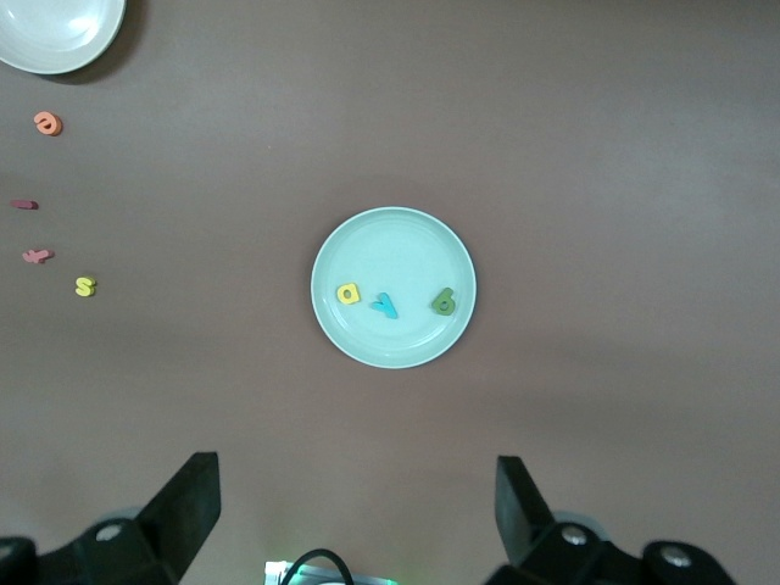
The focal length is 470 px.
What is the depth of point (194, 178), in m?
0.574
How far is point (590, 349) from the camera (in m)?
0.597
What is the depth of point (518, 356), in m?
0.603
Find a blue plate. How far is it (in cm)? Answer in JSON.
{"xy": [394, 279], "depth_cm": 58.5}
